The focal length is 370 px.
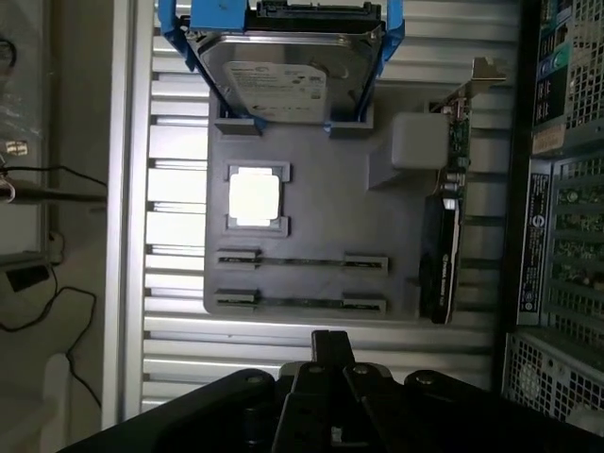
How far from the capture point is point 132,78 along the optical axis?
0.343 meters

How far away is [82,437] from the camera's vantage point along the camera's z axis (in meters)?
1.235

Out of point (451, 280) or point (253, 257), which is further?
point (253, 257)

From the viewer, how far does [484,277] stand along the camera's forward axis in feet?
1.103

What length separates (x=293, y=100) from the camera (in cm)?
26.5

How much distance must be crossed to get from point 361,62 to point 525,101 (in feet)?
0.623

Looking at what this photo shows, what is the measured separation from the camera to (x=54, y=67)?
1165 mm

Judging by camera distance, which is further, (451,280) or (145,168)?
(145,168)

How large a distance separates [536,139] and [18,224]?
1325 mm

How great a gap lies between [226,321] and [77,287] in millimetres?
1104

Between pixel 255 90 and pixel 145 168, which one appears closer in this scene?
pixel 255 90

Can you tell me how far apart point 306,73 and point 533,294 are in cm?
26.3

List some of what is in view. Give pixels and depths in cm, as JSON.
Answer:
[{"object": "square processor", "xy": [255, 198], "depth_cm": 31.7}, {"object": "hard drive", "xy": [282, 81], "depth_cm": 23.1}, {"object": "upright expansion card", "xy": [444, 242], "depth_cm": 25.5}]

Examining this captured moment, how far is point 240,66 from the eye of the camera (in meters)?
0.212

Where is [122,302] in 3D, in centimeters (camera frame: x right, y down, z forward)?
(-16.9, 6.8, 34.9)

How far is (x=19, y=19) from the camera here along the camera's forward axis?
1050mm

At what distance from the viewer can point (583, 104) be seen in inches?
10.11

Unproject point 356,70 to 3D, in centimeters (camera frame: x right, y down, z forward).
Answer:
(3.2, -9.3, 21.3)
